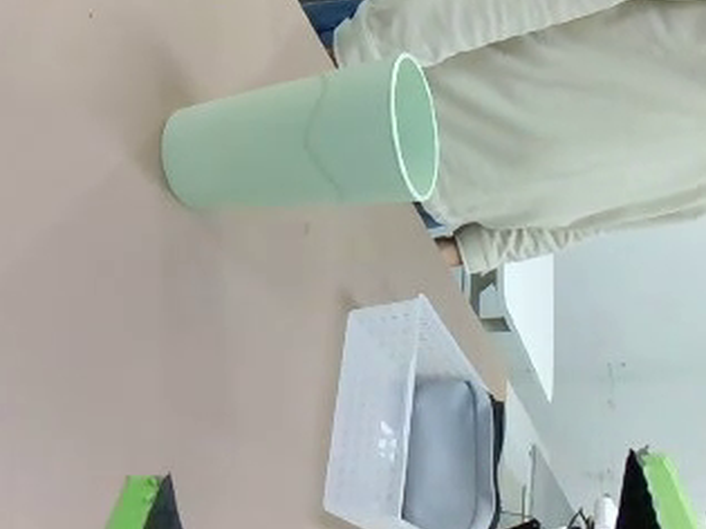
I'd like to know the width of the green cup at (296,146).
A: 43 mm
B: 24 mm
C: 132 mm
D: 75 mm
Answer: D: 75 mm
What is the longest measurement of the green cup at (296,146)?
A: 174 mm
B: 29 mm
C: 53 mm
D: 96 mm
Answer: A: 174 mm
